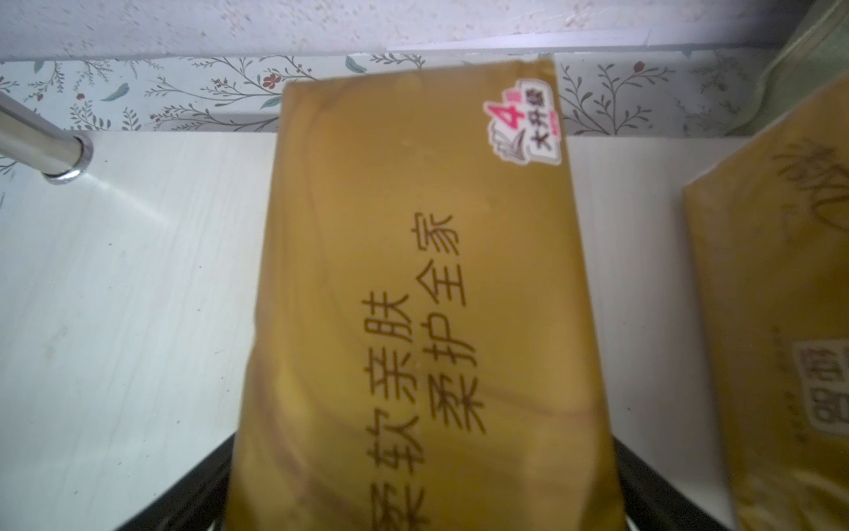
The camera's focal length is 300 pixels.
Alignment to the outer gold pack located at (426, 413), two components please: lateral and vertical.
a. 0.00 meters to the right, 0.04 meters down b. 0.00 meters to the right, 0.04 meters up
b
